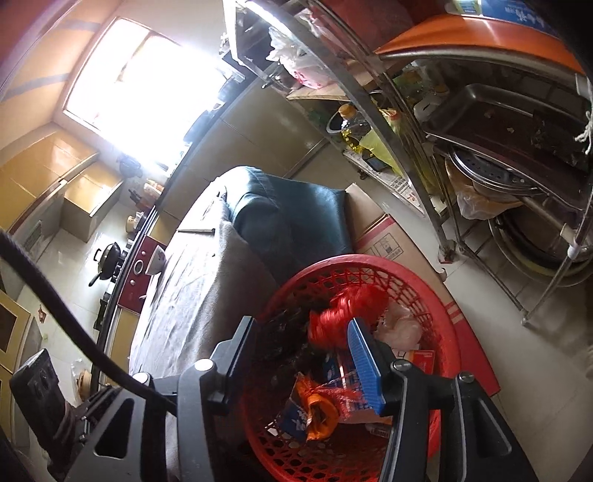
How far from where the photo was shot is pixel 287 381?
0.24 m

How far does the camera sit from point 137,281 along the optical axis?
1.04m

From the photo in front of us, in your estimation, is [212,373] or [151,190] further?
[151,190]

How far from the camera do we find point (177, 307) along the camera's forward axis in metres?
0.39

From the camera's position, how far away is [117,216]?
1.76m

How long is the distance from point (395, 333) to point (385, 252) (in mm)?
171

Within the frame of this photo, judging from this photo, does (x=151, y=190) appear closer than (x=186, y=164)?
No

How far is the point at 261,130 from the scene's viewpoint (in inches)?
53.56

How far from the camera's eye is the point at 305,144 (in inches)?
58.46

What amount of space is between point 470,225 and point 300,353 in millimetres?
638

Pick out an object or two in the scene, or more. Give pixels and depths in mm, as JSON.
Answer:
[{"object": "red basket", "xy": [437, 308], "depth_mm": 139}, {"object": "red bag", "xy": [345, 312], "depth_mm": 207}, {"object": "blue-and-white carton", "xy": [297, 412], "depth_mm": 193}, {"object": "orange wrapper", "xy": [321, 408], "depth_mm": 163}, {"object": "white wad", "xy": [402, 330], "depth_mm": 204}]

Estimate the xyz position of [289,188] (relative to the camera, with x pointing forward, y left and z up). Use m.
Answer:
(0.456, 0.022, 0.151)

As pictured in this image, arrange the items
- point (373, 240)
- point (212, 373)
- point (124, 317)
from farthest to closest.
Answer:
1. point (124, 317)
2. point (373, 240)
3. point (212, 373)

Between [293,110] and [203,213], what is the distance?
3.933 ft

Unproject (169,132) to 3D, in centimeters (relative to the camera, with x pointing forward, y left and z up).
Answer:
(168.3, 126.2, 124.4)

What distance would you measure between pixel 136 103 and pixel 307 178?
1.87 m

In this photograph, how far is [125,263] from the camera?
1.09 meters

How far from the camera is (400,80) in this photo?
0.48m
